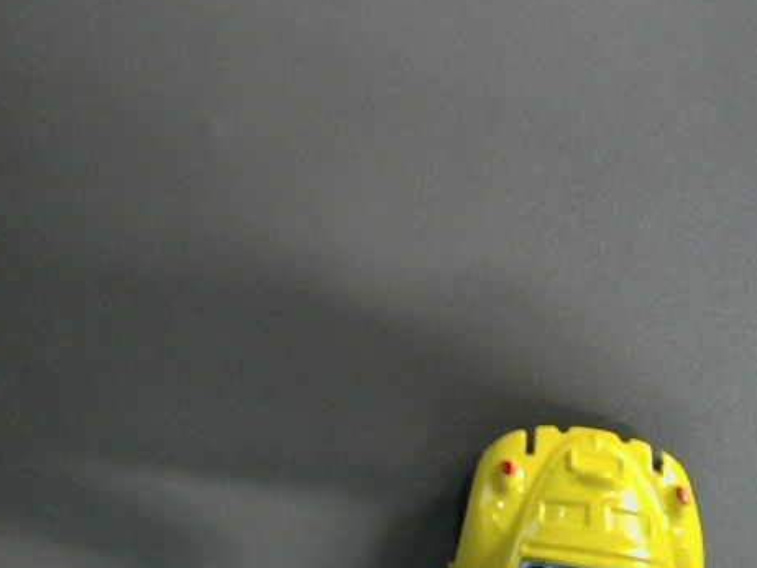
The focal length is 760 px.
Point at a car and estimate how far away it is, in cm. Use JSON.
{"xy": [578, 563], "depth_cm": 13.2}
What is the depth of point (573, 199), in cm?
14.6
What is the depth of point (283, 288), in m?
0.152
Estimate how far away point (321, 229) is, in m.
0.149
